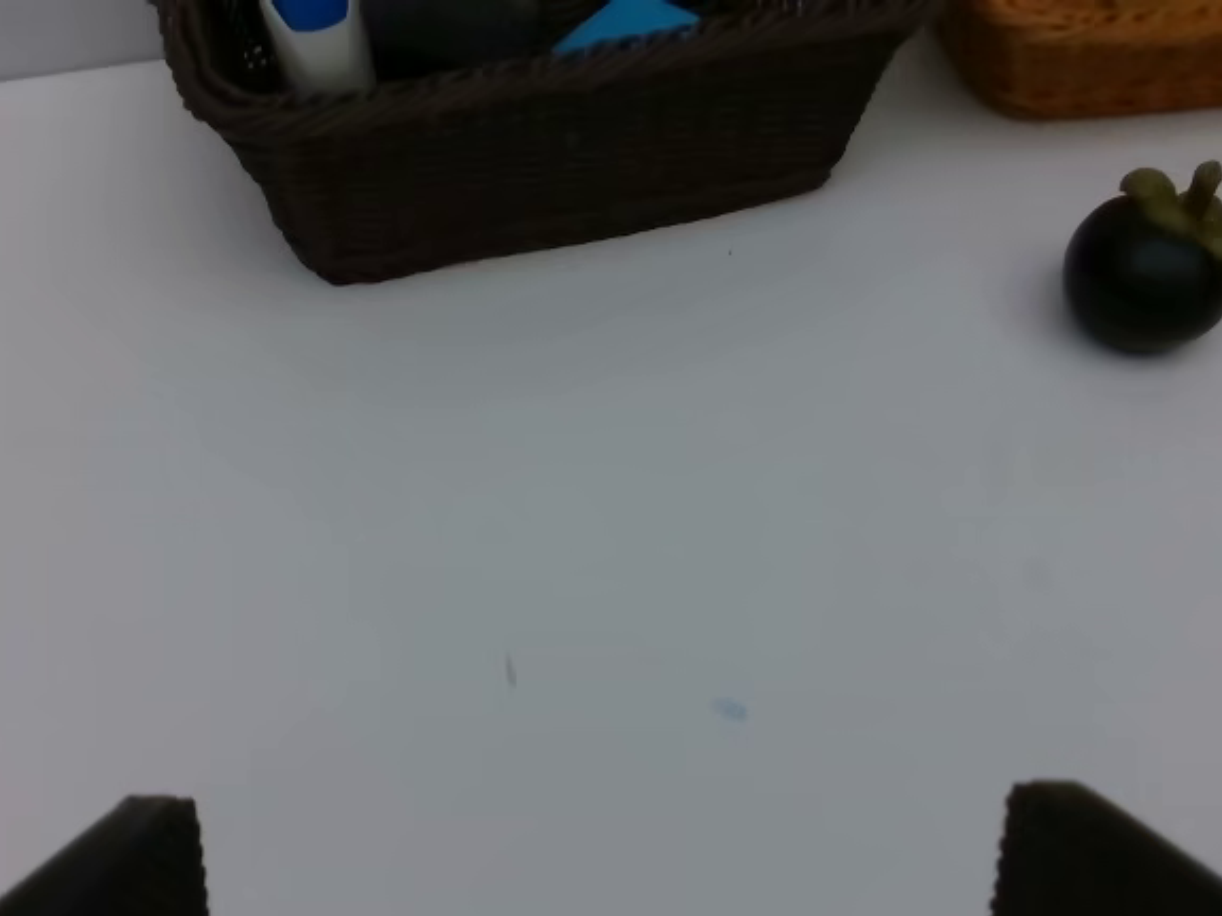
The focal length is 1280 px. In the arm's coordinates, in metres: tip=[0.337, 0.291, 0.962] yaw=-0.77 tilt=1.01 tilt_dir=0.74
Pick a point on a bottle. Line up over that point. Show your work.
Bottle: at (330, 64)
Where the gripper would land: below the picture
Offset right in the picture ≈ -0.071 m
Offset up in the picture ≈ 0.377 m
Picture right, in the arm's axes = (cos(yaw), sin(yaw)) = (cos(-0.77), sin(-0.77)) = (0.718, -0.696)
Picture up, in the arm's axes = (-sin(yaw), cos(yaw)) = (0.696, 0.718)
Move = offset right * picture right + offset up * picture up = -0.071 * (0.718, -0.696) + 0.377 * (0.696, 0.718) = (0.211, 0.320) m
Target = tip + move = (0.337, 0.291) + (0.211, 0.320) = (0.548, 0.611) m
Length of the move = sqrt(0.211^2 + 0.320^2) = 0.383 m
Already lined up (within 0.02 m)? 0.383 >= 0.02, so no
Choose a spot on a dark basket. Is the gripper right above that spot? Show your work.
Dark basket: at (727, 115)
Where the gripper would land: below the picture
Offset right in the picture ≈ 0.081 m
Offset up in the picture ≈ 0.362 m
Picture right, in the arm's axes = (cos(yaw), sin(yaw)) = (cos(-0.77), sin(-0.77)) = (0.718, -0.696)
Picture up, in the arm's axes = (-sin(yaw), cos(yaw)) = (0.696, 0.718)
Move = offset right * picture right + offset up * picture up = 0.081 * (0.718, -0.696) + 0.362 * (0.696, 0.718) = (0.310, 0.204) m
Target = tip + move = (0.337, 0.291) + (0.310, 0.204) = (0.647, 0.495) m
Length of the move = sqrt(0.310^2 + 0.204^2) = 0.371 m
Lined up (within 0.02 m)? 0.371 >= 0.02, so no
